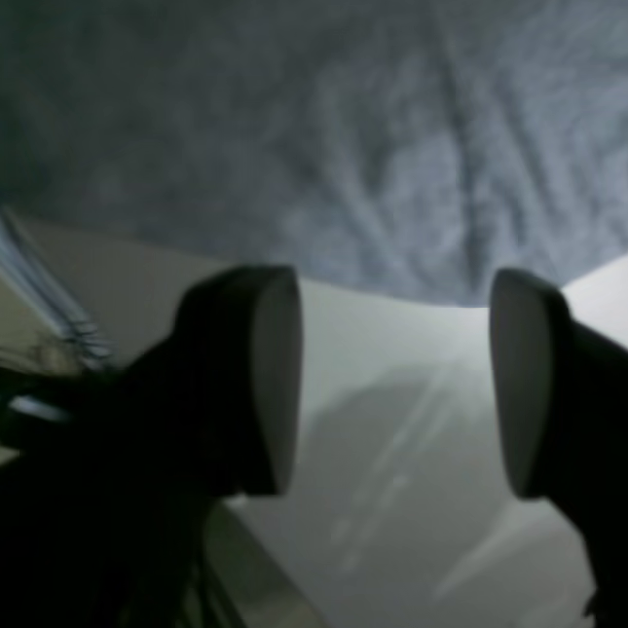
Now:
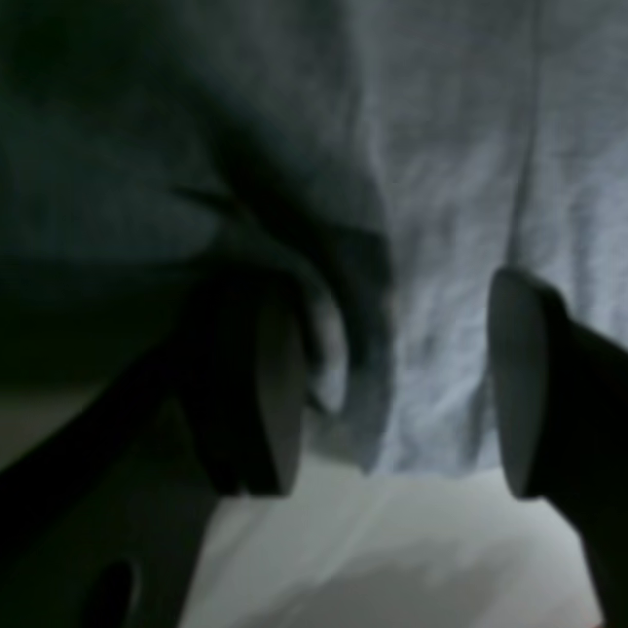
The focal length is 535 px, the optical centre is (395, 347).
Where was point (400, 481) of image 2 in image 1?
[372, 303]
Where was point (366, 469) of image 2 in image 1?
[340, 289]
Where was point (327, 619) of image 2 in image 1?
[365, 428]
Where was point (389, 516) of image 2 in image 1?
[377, 335]
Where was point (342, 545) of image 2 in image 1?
[350, 359]
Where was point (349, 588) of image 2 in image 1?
[371, 400]
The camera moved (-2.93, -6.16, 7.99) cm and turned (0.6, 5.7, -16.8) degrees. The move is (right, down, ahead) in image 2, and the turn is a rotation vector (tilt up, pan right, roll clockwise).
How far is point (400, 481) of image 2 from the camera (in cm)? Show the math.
In image 1: (372, 303)
Lens distortion: small
Without the rotation = (372, 303) rotated by (-0.6, -5.7, 16.8) degrees = (332, 296)
Disparity in y = 296 - 481 = -185 px
Pixels from centre = 296 - 347 = -51 px
Depth = (focal length · move down - pixels from centre · move ahead) / disparity = (535 · (-6.16) - (-51) · 7.99) / (-185) = (-3295.6 - (-407.49)) / (-185) = -2888.11 / (-185) = 15.6 cm
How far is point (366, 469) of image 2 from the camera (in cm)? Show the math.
In image 1: (340, 289)
Lens distortion: small
Without the rotation = (340, 289) rotated by (-0.6, -5.7, 16.8) degrees = (305, 272)
Disparity in y = 272 - 469 = -197 px
Pixels from centre = 272 - 347 = -75 px
Depth = (focal length · move down - pixels from centre · move ahead) / disparity = (535 · (-6.16) - (-75) · 7.99) / (-197) = (-3295.6 - (-599.25)) / (-197) = -2696.35 / (-197) = 13.7 cm
